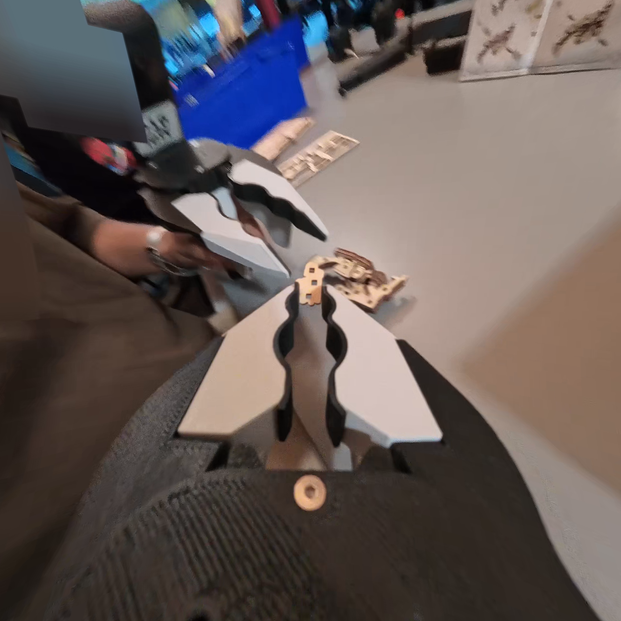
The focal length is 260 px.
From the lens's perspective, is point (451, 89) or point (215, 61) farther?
point (215, 61)

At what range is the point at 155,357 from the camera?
0.26 m

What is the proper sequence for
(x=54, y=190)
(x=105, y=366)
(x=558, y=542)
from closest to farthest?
(x=558, y=542)
(x=105, y=366)
(x=54, y=190)

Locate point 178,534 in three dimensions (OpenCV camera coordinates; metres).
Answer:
(-0.022, 0.038, 0.045)

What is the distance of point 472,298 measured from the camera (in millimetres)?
186

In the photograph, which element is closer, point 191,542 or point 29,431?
point 191,542

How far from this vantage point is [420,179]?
0.936 feet

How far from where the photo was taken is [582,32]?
0.26 m

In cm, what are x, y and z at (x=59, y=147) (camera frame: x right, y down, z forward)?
(-78.4, -51.0, 83.5)

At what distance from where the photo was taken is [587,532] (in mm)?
108

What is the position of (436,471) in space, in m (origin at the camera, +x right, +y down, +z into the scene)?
(0.027, 0.035, 0.057)

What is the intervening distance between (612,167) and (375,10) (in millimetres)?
723

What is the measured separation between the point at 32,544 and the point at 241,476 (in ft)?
0.63

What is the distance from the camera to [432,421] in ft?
0.22

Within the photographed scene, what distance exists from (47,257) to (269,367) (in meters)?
0.28

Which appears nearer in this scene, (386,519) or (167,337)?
(386,519)

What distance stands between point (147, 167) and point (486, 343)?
0.920 ft

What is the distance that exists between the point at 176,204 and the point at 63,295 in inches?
5.88

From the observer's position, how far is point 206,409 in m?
0.07

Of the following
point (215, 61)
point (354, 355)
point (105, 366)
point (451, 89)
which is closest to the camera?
point (354, 355)

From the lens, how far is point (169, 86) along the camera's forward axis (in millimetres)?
188

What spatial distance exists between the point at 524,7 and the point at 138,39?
0.40m

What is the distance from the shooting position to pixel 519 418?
0.14 m
